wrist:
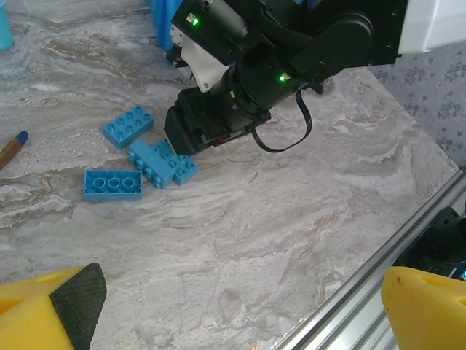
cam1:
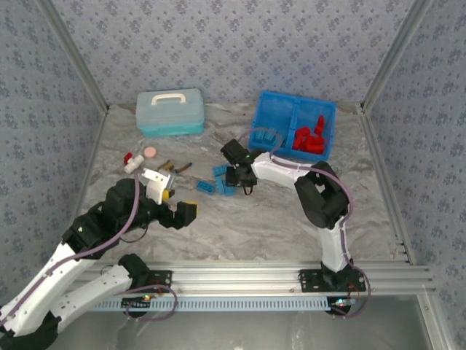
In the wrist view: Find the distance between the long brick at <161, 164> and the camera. 36.2 centimeters
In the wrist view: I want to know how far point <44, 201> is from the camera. 32.5 centimeters
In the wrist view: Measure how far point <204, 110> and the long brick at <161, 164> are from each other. 9.9 centimeters
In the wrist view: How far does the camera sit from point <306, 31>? 20.8 centimeters
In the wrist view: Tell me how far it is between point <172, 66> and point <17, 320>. 48.7 centimeters
